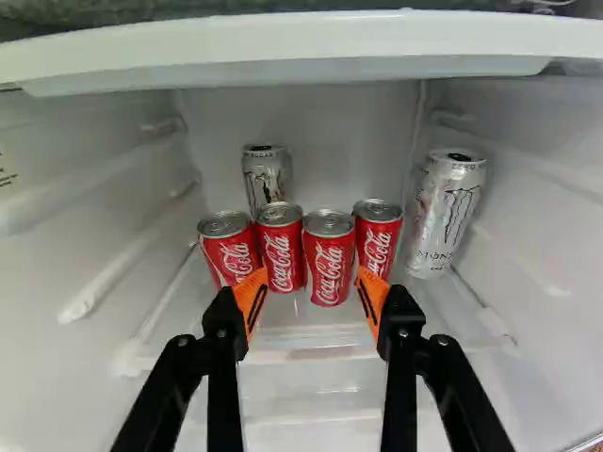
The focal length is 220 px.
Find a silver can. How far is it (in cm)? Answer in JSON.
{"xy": [267, 179], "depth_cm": 28.1}
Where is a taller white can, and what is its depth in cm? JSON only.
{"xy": [446, 217], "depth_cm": 23.9}
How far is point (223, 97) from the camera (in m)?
0.329
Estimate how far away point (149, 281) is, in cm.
26.1
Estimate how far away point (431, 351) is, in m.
0.114
